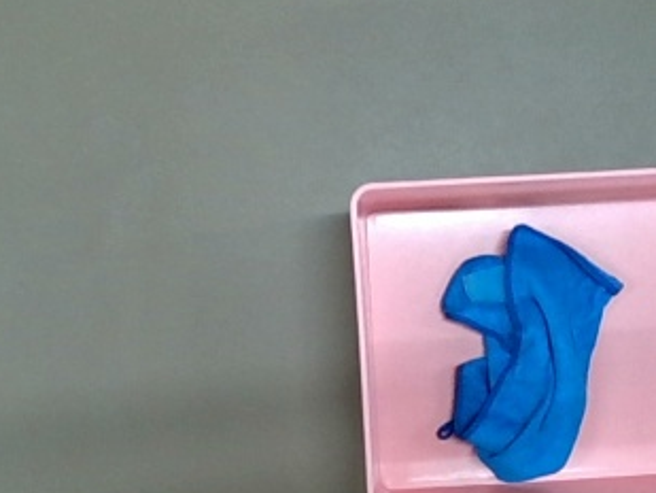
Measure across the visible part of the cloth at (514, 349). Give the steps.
True size: about 17.5 cm
Endpoints: (482, 461), (548, 237)
Size in the image = sqrt((548 - 482)^2 + (461 - 237)^2) = 234 px
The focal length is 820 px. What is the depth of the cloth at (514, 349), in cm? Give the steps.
Distance from the camera = focal length * true size / size in the image = 820 * 17.5 / 234 = 61.3 cm
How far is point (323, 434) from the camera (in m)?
0.64
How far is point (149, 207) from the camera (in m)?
0.62
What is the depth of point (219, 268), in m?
0.63
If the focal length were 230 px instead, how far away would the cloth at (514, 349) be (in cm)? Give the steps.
Distance from the camera = focal length * true size / size in the image = 230 * 17.5 / 234 = 17.2 cm
